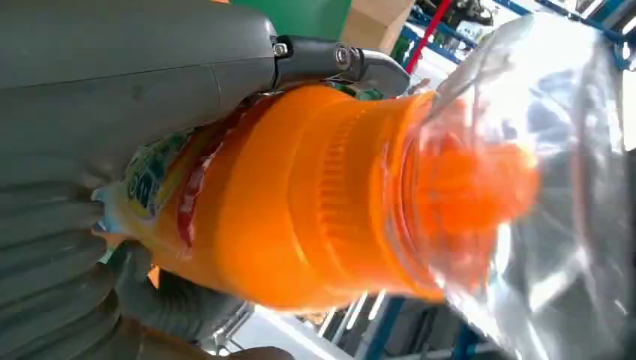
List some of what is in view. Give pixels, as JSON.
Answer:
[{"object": "clear wrap", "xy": [540, 188]}]

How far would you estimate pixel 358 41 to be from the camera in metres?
0.811
